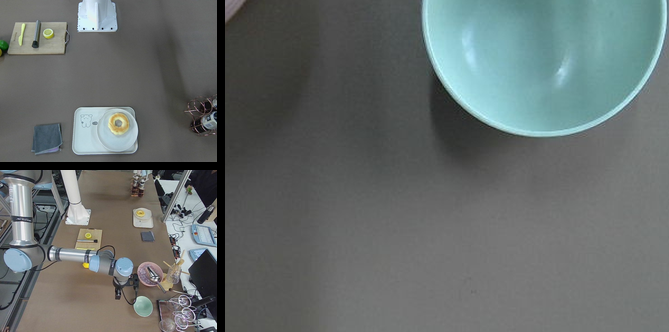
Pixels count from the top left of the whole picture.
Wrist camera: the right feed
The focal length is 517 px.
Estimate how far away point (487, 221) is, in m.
0.349
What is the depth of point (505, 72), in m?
0.339
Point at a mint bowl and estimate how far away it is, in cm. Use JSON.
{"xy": [544, 41], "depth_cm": 33.8}
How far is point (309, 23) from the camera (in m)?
0.339
